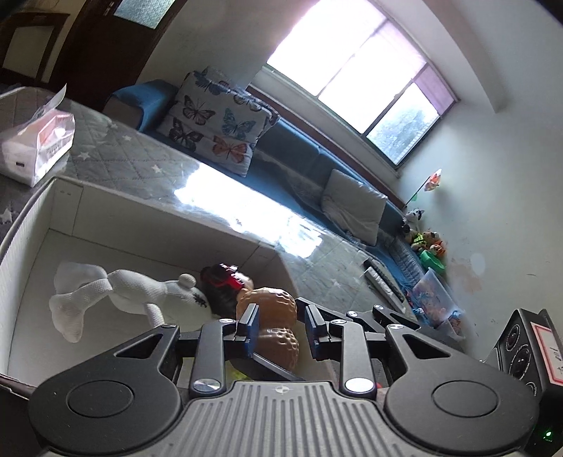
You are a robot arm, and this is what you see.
Taking depth into account, pixel x=434, y=69 and pixel x=480, y=248 are 2.0 m apart.
Relative to the camera, pixel x=473, y=348 sits at a depth of 1.5 m.
The estimated depth of pixel x=434, y=69 from the camera is 2.0 m.
Seen from the camera, of pixel x=105, y=275 and pixel x=205, y=232 the further one is pixel x=205, y=232.
Along the camera's viewing axis, pixel x=255, y=168 is 1.7 m out.
Between pixel x=175, y=300 and pixel x=480, y=248, the one lying at greater depth is pixel x=480, y=248.
